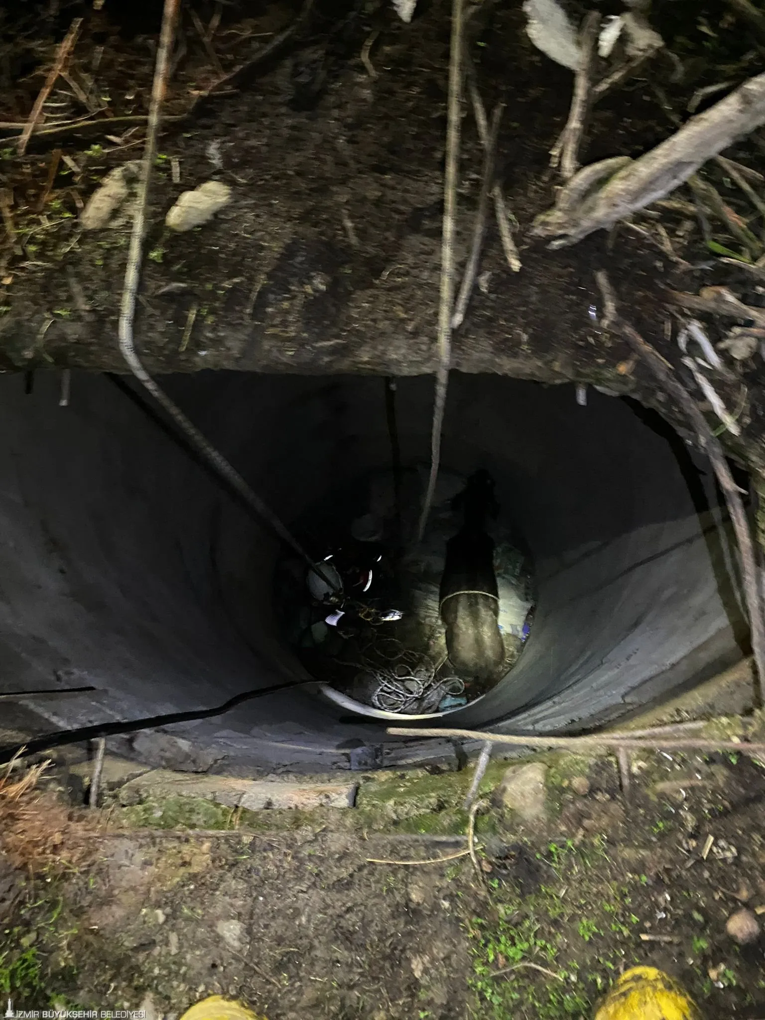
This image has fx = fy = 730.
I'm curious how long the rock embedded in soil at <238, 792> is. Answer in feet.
approx. 1.4 ft
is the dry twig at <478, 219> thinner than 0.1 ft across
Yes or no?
yes
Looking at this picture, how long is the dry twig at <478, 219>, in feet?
approx. 1.5 ft
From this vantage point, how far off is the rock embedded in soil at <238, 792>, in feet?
approx. 4.5 ft
